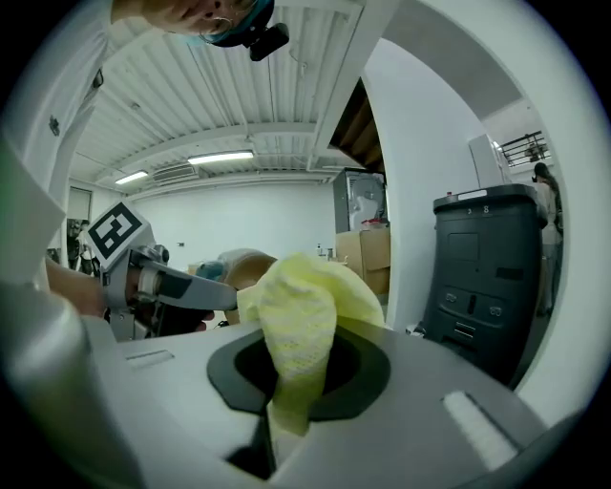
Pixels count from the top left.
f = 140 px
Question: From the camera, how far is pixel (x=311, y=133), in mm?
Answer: 1911 mm.

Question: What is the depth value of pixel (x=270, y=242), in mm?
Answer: 3484 mm.

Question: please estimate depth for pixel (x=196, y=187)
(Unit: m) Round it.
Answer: 3.21 m.

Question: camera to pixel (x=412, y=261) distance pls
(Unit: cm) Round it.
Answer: 79 cm.

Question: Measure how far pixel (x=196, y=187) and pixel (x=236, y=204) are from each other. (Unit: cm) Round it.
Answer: 131 cm.

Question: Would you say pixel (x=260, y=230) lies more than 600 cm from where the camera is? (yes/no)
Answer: No.

